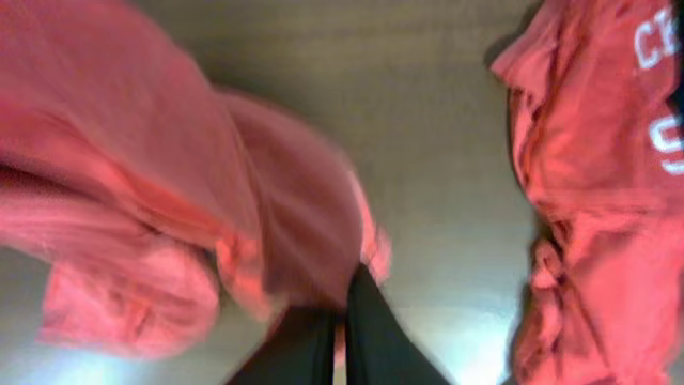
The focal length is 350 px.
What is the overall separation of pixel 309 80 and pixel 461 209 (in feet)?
0.732

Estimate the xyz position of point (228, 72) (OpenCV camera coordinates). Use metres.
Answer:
(-0.130, -0.140, 0.405)

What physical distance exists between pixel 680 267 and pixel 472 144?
0.217 meters

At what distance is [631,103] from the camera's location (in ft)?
1.086

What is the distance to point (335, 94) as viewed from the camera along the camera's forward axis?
39.4cm

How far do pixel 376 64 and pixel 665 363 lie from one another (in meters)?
0.412

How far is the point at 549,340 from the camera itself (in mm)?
346

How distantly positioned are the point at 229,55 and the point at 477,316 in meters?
0.409

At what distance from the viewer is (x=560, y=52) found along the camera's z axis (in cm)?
34.4

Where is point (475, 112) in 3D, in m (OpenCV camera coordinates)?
(0.150, -0.086, 0.380)

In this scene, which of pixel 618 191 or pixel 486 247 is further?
pixel 486 247

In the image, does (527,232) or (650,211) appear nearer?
(650,211)

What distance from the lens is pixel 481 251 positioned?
1.241ft

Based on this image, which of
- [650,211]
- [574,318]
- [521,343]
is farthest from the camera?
[521,343]

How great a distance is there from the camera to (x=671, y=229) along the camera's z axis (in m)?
0.311

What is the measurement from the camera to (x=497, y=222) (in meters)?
0.377

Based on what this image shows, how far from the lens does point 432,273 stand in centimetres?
38.3

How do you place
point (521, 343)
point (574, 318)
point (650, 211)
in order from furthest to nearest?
point (521, 343)
point (574, 318)
point (650, 211)

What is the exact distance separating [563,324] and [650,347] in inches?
2.77

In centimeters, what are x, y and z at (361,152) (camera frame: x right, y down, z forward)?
(2.6, -4.4, 39.1)

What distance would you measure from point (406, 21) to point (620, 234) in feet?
0.991

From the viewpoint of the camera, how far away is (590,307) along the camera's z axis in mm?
320

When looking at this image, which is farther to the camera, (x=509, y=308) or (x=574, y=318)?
(x=509, y=308)
